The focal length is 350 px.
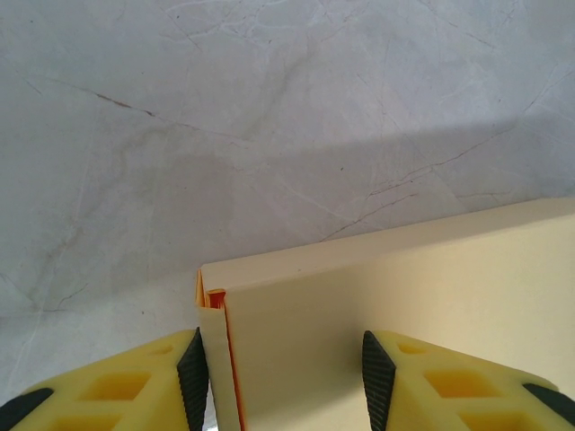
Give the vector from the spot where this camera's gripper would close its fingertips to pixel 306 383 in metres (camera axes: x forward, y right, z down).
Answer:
(0.000, 0.006, 0.009)

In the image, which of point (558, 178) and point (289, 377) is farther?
point (558, 178)

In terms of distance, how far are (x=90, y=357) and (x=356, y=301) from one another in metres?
0.09

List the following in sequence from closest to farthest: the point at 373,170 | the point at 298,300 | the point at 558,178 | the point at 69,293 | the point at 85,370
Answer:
the point at 85,370, the point at 298,300, the point at 69,293, the point at 373,170, the point at 558,178

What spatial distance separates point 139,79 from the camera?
0.365 feet

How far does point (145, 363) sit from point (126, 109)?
7.8cm

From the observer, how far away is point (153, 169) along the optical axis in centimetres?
11.4

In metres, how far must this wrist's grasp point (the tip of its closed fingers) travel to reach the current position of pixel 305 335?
0.007

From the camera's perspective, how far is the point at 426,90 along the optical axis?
0.14 meters

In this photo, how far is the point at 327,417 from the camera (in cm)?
9.6

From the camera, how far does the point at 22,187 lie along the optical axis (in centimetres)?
10.5

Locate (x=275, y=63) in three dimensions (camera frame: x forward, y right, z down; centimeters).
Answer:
(12.2, -0.2, -5.3)

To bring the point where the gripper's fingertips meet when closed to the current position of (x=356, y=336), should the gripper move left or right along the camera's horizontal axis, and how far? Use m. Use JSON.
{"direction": "right", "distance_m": 0.019}

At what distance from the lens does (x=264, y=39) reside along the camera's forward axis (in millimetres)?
120

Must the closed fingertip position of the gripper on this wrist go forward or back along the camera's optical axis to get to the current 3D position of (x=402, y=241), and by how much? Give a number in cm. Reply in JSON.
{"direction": "forward", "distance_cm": 2.1}

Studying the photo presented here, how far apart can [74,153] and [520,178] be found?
0.17m

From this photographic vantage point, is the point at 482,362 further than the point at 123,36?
No

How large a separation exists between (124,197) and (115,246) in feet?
0.05

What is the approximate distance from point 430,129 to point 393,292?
7.4 centimetres

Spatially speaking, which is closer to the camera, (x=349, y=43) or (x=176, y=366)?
(x=176, y=366)

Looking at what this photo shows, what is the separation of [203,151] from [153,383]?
0.247 feet

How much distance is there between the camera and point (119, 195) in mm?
112

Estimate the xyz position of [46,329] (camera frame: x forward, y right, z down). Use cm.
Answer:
(11.0, -7.4, 3.5)

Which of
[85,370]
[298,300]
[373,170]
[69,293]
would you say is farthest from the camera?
[373,170]

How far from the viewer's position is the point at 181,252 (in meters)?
0.12

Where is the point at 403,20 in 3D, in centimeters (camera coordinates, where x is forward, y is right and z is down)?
(13.3, 4.6, -7.5)

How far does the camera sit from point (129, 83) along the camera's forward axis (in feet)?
0.36
